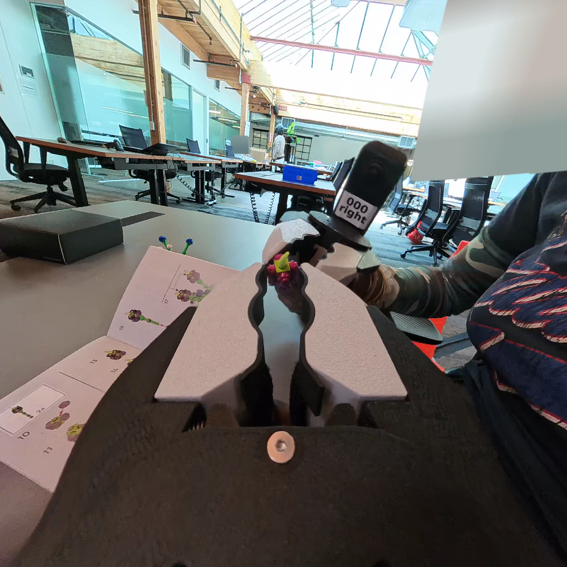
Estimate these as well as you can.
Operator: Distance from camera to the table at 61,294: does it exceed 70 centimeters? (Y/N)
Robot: N.
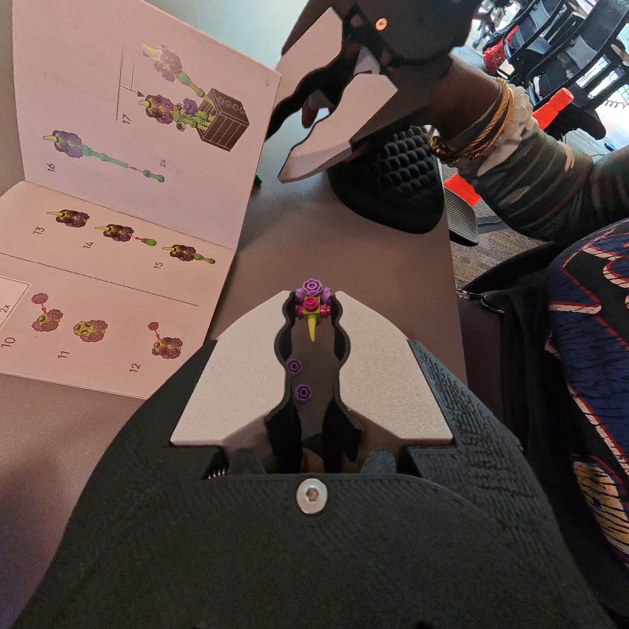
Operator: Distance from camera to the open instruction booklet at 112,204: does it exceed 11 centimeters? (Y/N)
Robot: Y.
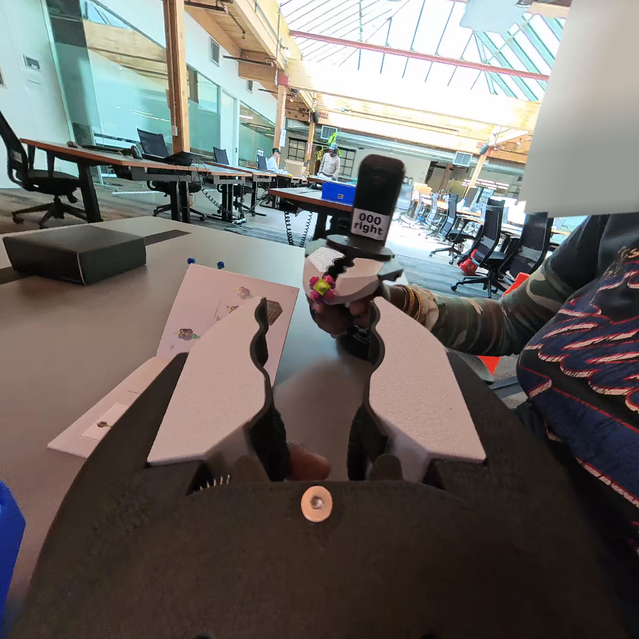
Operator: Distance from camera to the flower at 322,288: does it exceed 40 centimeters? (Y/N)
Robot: N.
